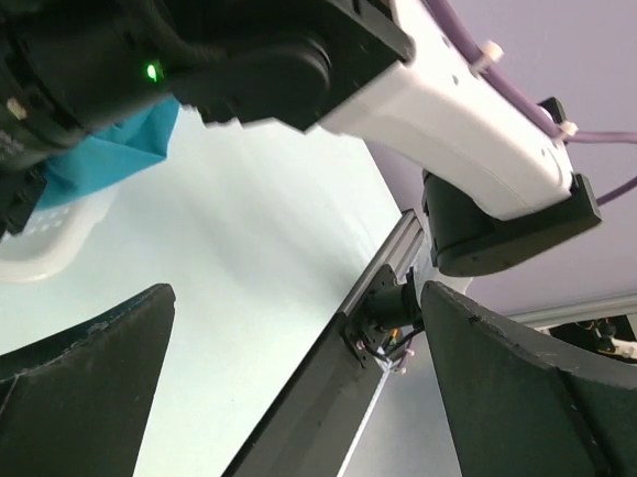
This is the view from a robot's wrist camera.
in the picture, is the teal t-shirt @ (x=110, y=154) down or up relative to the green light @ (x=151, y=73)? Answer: down
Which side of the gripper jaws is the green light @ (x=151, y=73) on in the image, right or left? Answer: left
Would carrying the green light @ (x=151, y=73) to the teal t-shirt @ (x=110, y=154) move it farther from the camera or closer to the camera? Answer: farther
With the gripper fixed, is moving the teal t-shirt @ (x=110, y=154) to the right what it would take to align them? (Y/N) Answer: Y
